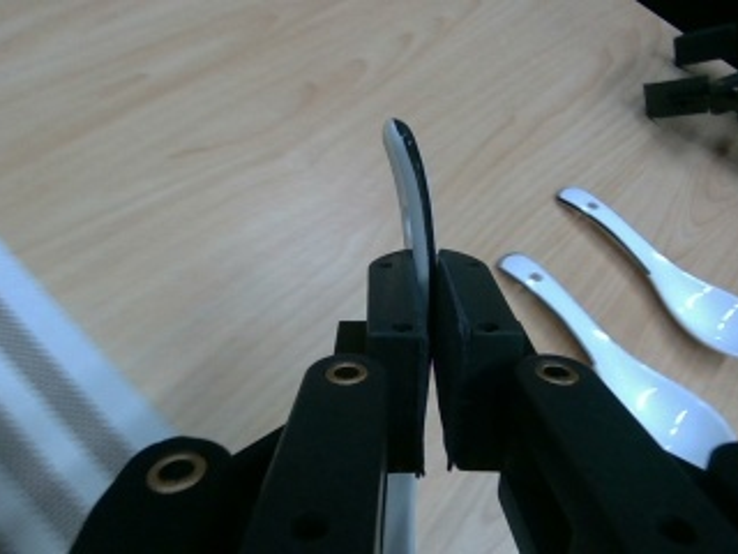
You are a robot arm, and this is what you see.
Quick one: how much further out is pixel [234, 185] than pixel [397, 444], in mm? Reply in plain English.
Depth difference is 171 mm.
Quick one: how much further out is pixel [416, 84] than pixel [217, 294], in mm? Reply in plain English.
Depth difference is 97 mm.
Which is the more distant of pixel [261, 319] and pixel [372, 49]? Reply in plain English.
I'd go with pixel [372, 49].
Along the viewing direction, how far away is pixel [206, 317], in mm? Reply in plain English.
I'd say 218 mm.
How far would I have to move to get from pixel [261, 319] to pixel [206, 317] in a straight line, in mm? Reply in plain English.
24 mm
